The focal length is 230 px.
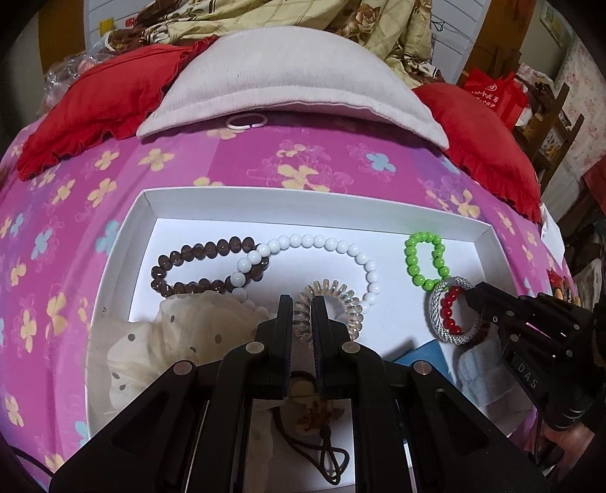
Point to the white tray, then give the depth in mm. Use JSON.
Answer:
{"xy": [125, 242], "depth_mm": 129}

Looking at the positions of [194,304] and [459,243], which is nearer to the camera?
[194,304]

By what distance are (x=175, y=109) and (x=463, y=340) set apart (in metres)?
0.374

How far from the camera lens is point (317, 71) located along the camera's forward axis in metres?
0.217

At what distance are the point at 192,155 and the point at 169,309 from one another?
176mm

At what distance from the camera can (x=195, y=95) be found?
0.209 metres

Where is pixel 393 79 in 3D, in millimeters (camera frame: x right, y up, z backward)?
(131, 235, -243)

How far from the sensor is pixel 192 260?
0.513 ft

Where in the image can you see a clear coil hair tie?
(341, 299)

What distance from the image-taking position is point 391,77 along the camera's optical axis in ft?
0.797

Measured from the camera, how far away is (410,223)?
19.0 centimetres

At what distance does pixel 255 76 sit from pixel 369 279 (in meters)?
0.245

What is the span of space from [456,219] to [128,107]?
42.4cm

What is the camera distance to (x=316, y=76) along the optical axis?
21.9 centimetres

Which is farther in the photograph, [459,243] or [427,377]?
[459,243]

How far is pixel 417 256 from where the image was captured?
190 millimetres

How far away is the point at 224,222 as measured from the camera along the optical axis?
0.579 ft

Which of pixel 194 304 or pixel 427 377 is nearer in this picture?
pixel 427 377

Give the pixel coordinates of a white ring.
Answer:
(246, 121)

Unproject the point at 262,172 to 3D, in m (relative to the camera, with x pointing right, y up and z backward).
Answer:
(-0.036, 0.073, -0.216)
